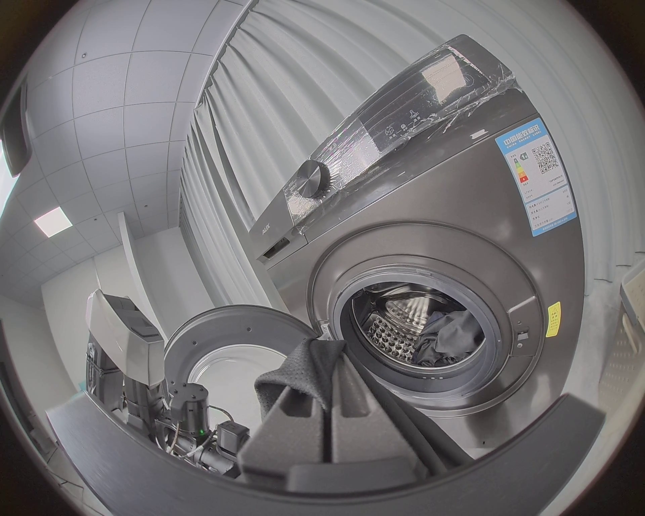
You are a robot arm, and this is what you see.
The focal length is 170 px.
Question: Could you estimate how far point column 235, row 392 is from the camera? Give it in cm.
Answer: 28.3

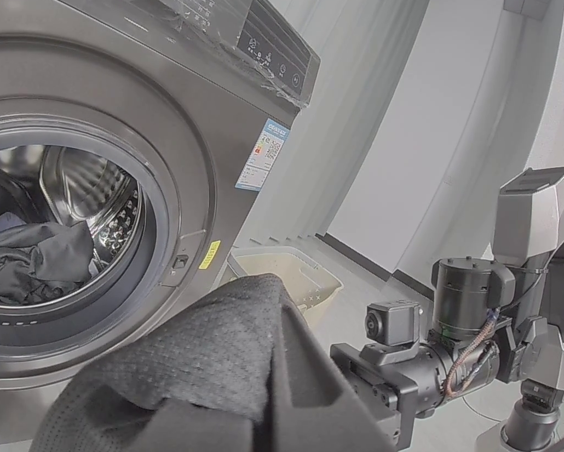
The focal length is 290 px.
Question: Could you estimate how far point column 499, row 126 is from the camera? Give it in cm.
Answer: 207.1

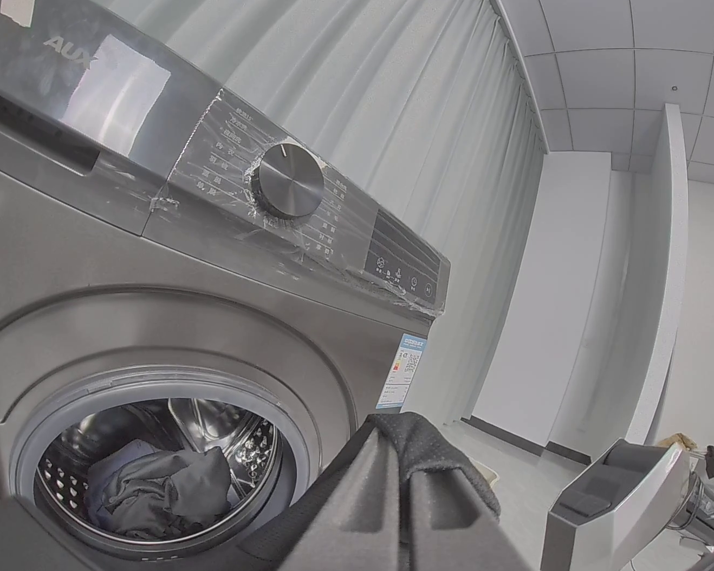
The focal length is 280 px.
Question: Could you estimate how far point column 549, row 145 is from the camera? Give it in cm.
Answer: 232.9

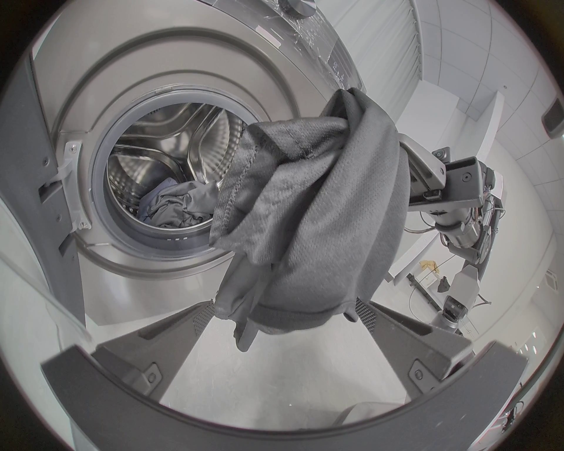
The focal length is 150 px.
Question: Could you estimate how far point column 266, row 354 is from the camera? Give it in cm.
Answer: 46.8

